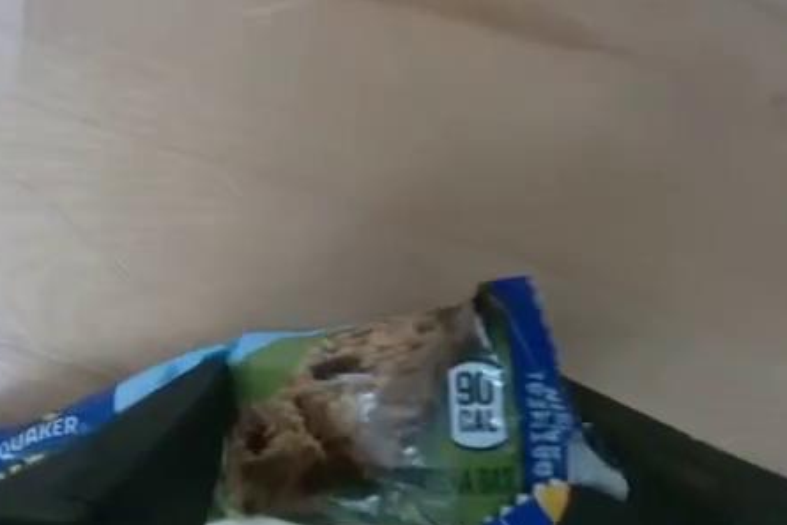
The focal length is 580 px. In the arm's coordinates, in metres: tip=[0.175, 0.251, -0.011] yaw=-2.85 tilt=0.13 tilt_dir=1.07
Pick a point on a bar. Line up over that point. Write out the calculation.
Bar: pixel (363, 433)
Going straight down, the gripper lands at: (380, 386)
Error right in the image ≈ -0.002 m
Error up in the image ≈ 0.011 m (as if seen from straight overhead; perspective puts the point's pixel below the landing spot)
Image right, in the arm's axes = (cos(yaw), sin(yaw)) = (cos(-2.85), sin(-2.85)) = (-0.958, -0.287)
Image up, in the arm's axes = (-sin(yaw), cos(yaw)) = (0.287, -0.958)
Move = error right · image right + error up · image up = -0.002 · (-0.958, -0.287) + 0.011 · (0.287, -0.958) = (0.005, -0.010) m
New position = tip + move = (0.175, 0.251) + (0.005, -0.010) = (0.180, 0.241) m
Distance to move = √(0.005² + (-0.010)²) = 0.011 m
Lined up before moving (within 0.02 m)? 0.011 < 0.02, so yes
